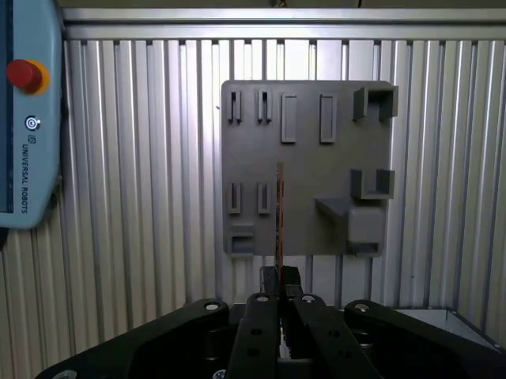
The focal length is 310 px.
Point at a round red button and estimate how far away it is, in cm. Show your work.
Pixel: (24, 74)
Edge pixels: (18, 87), (30, 63)
Apparent size = √((30 - 18)² + (87 - 63)²) = 27 px
True size ≈ 2.9 cm
Depth = focal length × true size / apparent size = 310 × 2.9 / 27 = 33.3 cm
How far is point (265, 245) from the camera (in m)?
0.40
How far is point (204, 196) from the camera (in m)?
0.40
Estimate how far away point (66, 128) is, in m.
0.39
